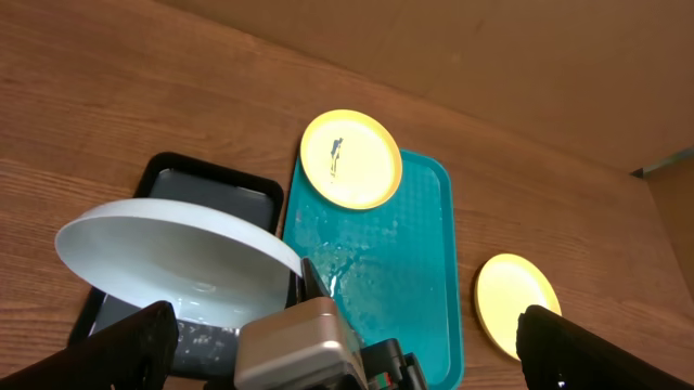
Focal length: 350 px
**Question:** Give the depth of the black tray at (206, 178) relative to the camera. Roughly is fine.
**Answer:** 52 centimeters

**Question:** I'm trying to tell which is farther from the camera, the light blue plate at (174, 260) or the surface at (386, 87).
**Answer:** the surface at (386, 87)

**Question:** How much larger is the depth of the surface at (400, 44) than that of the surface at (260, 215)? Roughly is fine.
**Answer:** 15 centimeters

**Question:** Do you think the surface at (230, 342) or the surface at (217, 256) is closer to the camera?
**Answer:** the surface at (217, 256)

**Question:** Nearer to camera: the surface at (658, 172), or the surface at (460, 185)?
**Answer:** the surface at (460, 185)

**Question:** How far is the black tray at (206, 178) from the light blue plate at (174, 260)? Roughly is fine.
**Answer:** 28 centimeters

